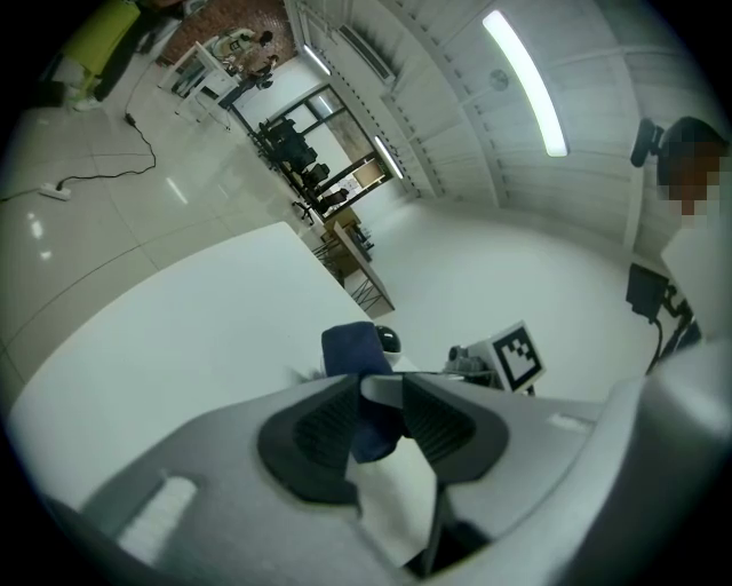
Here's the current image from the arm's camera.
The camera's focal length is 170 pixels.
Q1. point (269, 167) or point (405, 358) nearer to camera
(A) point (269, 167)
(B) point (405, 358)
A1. (B)

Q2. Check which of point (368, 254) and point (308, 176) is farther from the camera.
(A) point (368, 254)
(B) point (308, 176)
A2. (B)

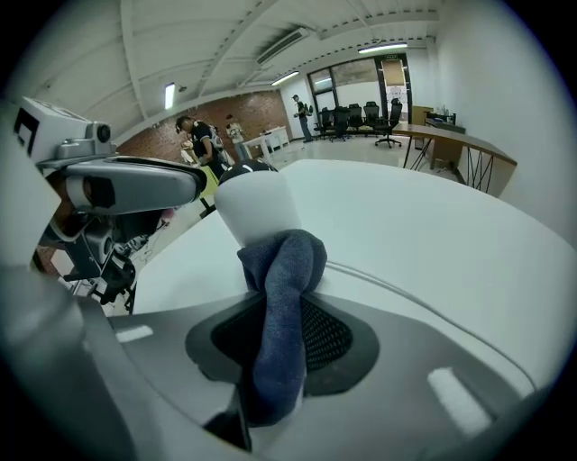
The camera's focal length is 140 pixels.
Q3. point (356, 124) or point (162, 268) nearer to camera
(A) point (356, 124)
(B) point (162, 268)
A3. (B)

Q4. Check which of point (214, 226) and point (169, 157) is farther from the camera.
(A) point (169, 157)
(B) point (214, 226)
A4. (A)

